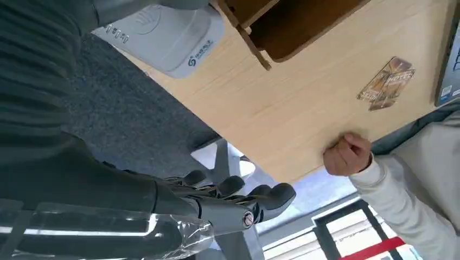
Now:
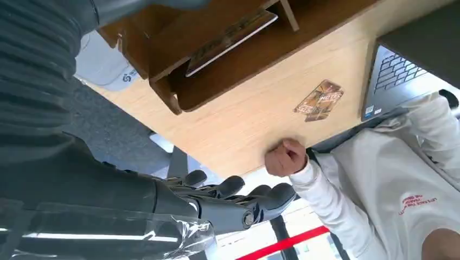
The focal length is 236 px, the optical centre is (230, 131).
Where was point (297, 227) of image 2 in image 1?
[350, 247]
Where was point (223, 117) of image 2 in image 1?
[282, 108]
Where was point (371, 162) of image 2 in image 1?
[445, 161]
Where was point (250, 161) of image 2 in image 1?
[308, 161]
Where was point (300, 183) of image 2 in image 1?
[366, 184]
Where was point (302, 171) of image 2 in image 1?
[368, 170]
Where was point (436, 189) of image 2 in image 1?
out of view
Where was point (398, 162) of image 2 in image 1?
out of view
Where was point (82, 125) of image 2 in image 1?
[129, 146]
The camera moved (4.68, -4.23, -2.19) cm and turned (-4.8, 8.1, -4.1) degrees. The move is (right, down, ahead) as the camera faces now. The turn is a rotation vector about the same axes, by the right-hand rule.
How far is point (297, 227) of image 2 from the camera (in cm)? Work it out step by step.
In image 1: (350, 247)
Lens distortion: small
Without the rotation = (350, 247) rotated by (4.8, -8.1, 4.1) degrees = (300, 224)
Disparity in x = 300 − 297 = 3 px, too small to triangulate
Depth ≈ 342.1 cm
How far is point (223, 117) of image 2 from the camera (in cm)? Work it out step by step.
In image 1: (282, 108)
Lens distortion: small
Without the rotation = (282, 108) rotated by (4.8, -8.1, 4.1) degrees = (250, 91)
Disparity in x = 250 − 223 = 27 px
Pixels from centre = 250 − 230 = 20 px
Depth = (focal length × move right − pixels from centre × move ahead) ÷ disparity = (236 × 4.68 − 20 × (-2.19)) ÷ 27 = (1104.48 − (-43.8)) ÷ 27 = 1148.28 ÷ 27 = 42.5 cm
